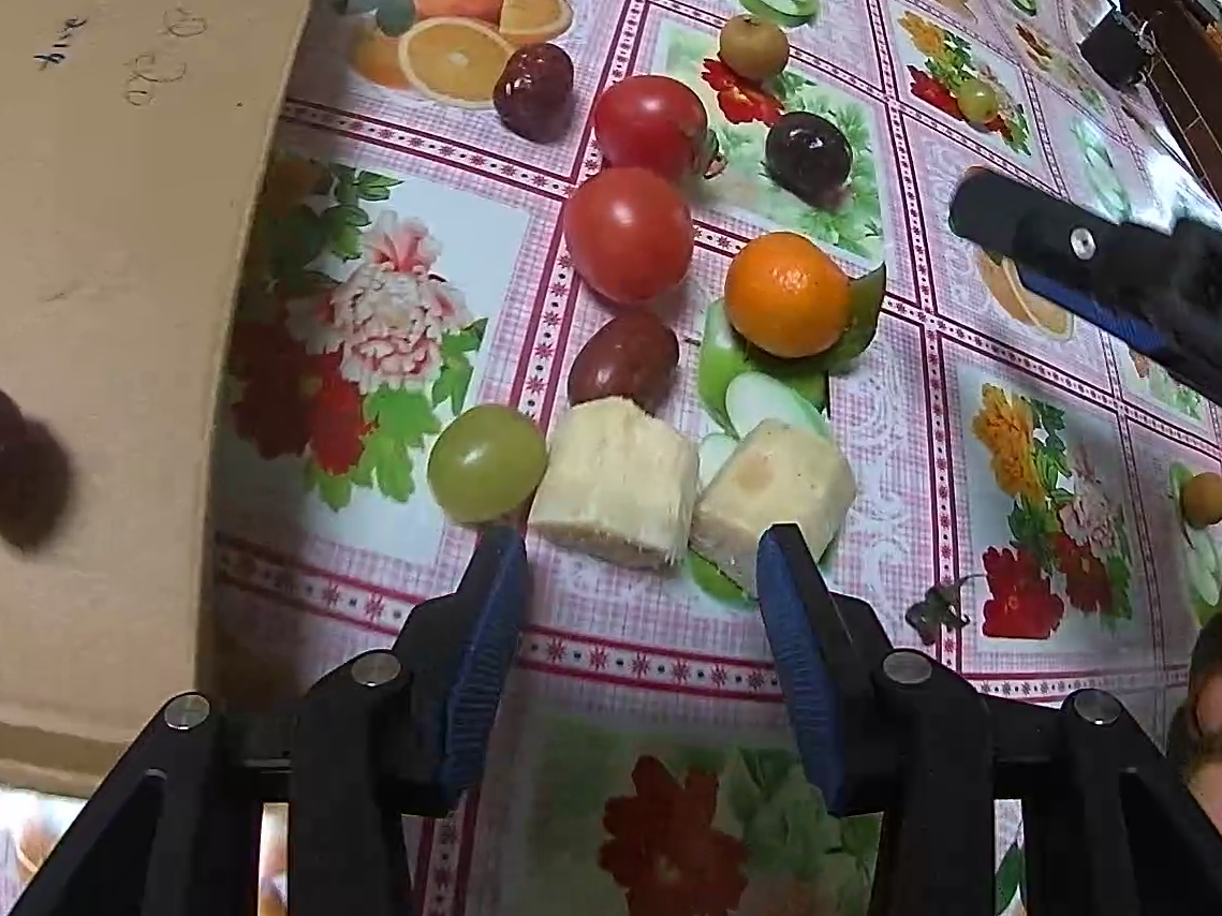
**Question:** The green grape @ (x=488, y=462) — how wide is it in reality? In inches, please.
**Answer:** It measures about 0.9 inches.

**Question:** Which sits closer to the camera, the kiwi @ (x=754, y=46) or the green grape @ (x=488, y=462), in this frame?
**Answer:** Pretty sure it's the green grape.

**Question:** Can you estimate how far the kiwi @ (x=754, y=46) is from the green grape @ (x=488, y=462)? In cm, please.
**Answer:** 18.1 centimetres

